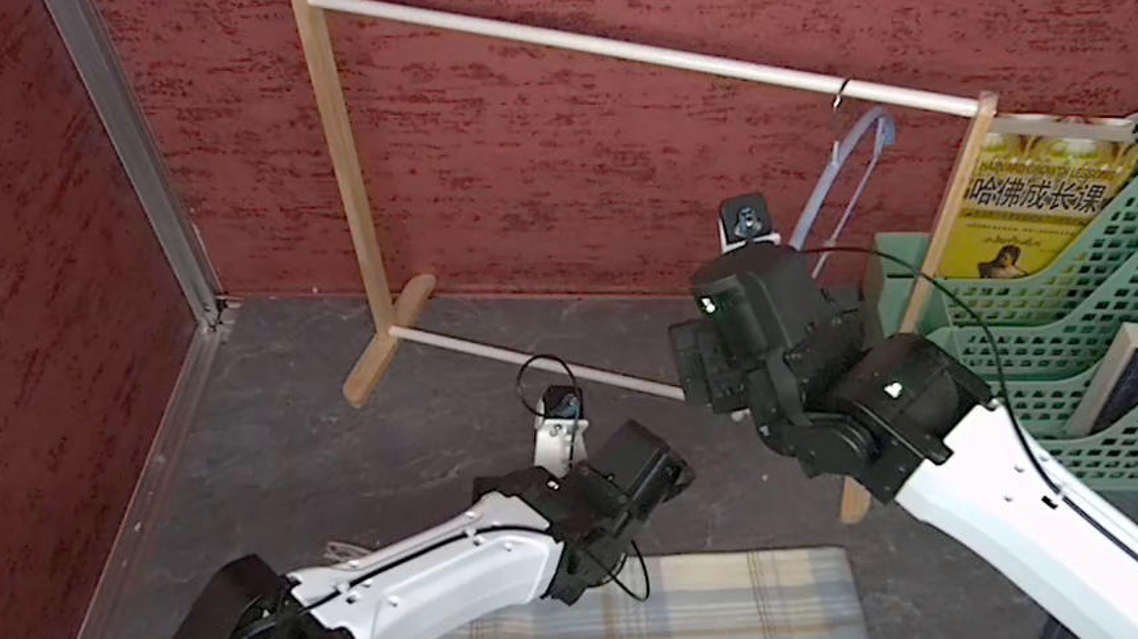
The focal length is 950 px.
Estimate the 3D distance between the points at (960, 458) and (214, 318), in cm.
105.7
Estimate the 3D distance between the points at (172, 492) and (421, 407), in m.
0.291
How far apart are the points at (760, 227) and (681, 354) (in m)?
0.109
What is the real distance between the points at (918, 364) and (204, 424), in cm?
89.5
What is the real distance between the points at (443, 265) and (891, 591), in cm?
68.1
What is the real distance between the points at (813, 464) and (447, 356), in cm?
71.3
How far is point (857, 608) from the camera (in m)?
0.951
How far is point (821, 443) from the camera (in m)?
0.513
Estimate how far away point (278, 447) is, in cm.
108.7
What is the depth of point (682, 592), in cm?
95.6
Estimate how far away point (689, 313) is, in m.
1.215
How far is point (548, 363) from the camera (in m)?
1.143
